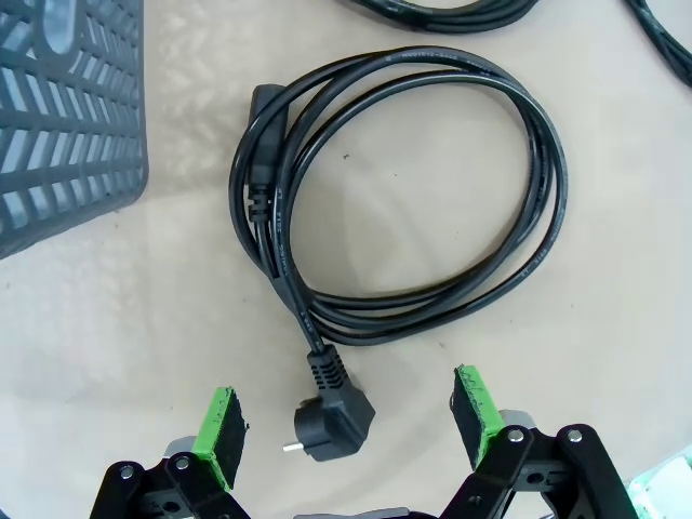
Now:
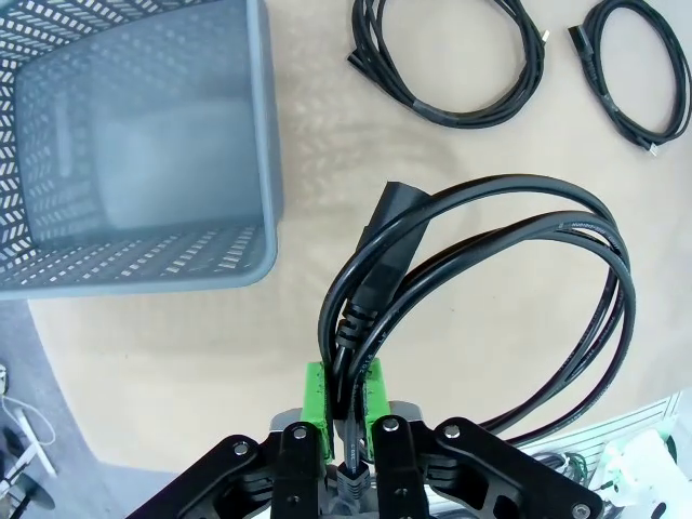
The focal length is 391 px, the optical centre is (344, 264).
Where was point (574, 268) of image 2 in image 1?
[624, 266]
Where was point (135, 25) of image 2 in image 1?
out of view
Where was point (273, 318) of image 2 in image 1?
[149, 359]
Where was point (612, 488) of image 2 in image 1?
out of view
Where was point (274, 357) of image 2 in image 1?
[161, 417]
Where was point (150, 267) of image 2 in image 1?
out of view
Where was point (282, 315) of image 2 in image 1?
[162, 354]
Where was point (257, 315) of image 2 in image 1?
[128, 353]
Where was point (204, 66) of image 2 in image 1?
out of view
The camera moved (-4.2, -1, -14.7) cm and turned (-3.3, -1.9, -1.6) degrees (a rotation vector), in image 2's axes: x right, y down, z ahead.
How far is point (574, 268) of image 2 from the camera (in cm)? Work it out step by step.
In image 1: (624, 266)
Lens distortion: too large to triangulate
Depth by eye ≈ 35.6 cm
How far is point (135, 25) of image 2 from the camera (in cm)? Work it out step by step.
In image 1: out of view, so can't triangulate
Depth by eye ≈ 26.7 cm
